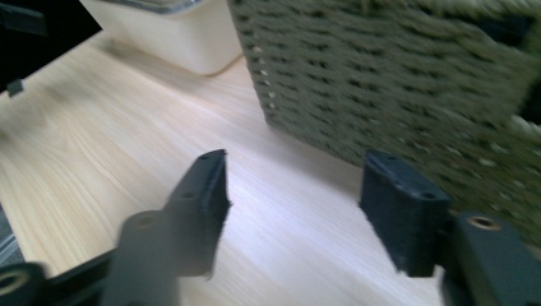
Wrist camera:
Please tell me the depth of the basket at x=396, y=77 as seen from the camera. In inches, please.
4.9 in
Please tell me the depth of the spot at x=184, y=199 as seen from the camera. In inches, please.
2.8 in
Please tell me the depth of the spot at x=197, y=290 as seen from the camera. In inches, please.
6.6 in
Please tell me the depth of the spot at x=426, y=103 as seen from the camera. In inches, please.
4.9 in
